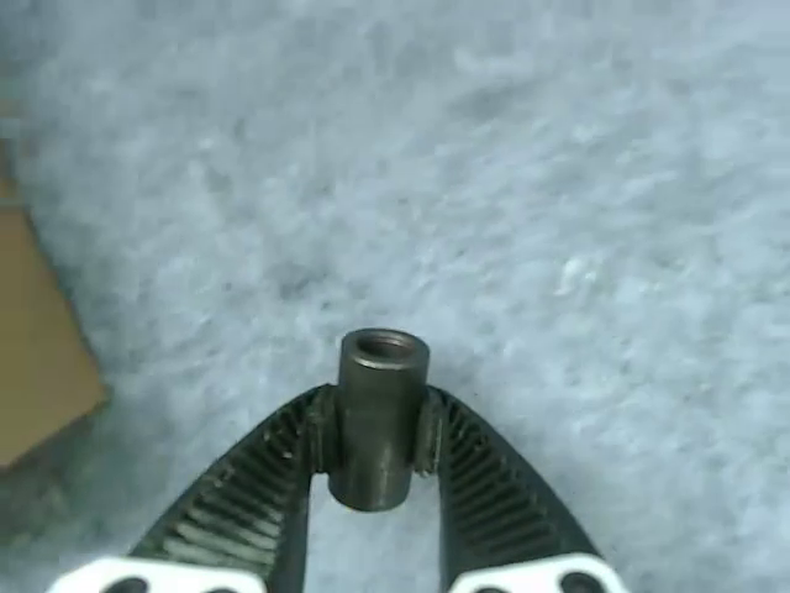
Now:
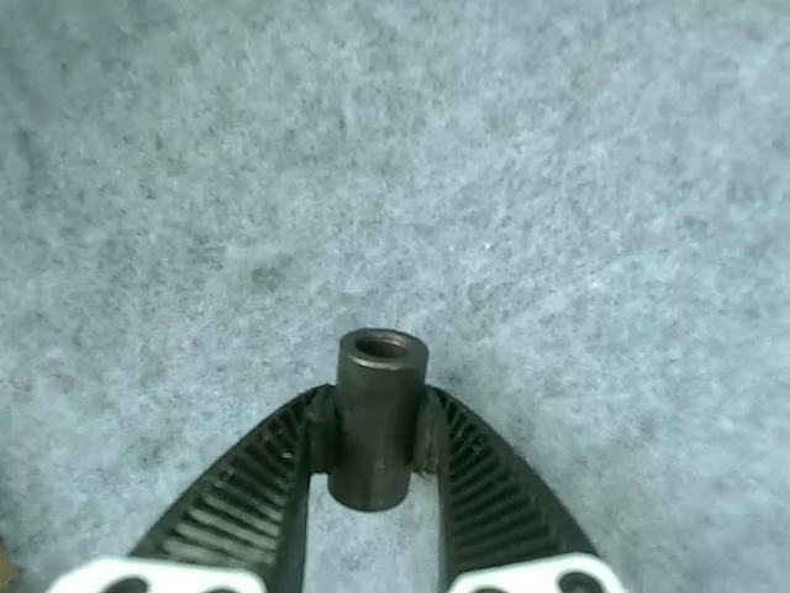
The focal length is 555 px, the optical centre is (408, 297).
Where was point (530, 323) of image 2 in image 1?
[759, 217]
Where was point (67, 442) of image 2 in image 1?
[197, 252]
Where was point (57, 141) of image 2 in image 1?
out of view
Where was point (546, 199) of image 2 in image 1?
out of view
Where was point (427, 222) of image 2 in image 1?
[681, 80]
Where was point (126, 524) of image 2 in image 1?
[247, 353]
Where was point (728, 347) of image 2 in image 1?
out of view
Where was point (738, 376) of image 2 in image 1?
out of view
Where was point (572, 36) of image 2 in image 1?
out of view
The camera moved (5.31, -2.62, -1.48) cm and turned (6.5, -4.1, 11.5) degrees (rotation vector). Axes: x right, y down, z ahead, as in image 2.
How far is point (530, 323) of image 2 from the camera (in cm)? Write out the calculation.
Match in image 1: (759, 217)
Lens distortion: small
With the camera's turn undone = (759, 217) rotated by (-6.5, 4.1, -11.5) degrees = (792, 204)
Parallax in x = 792 − 530 = 262 px
Pixels from centre = 792 − 408 = 384 px
Depth = (focal length × move right − pixels from centre × move ahead) / parallax = (555 × 5.31 − 384 × (-1.48)) / 262 = (2947.05 − (-568.32)) / 262 = 3515.37 / 262 = 13.4 cm
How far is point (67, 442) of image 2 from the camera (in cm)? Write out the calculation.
Match in image 1: (197, 252)
Lens distortion: small
With the camera's turn undone = (197, 252) rotated by (-6.5, 4.1, -11.5) degrees = (242, 353)
Parallax in x = 242 − 67 = 175 px
Pixels from centre = 242 − 408 = -166 px
Depth = (focal length × move right − pixels from centre × move ahead) / parallax = (555 × 5.31 − (-166) × (-1.48)) / 175 = (2947.05 − 245.68) / 175 = 2701.37 / 175 = 15.4 cm
